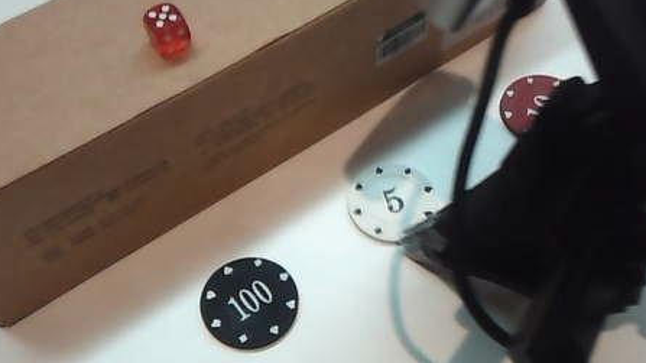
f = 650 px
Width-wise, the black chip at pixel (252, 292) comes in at 3.7 cm.
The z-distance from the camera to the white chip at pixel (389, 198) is 28.0 cm.
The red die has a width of 1.3 cm.
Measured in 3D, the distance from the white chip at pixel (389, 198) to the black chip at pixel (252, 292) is 7.1 cm.
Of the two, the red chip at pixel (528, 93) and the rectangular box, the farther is the red chip.
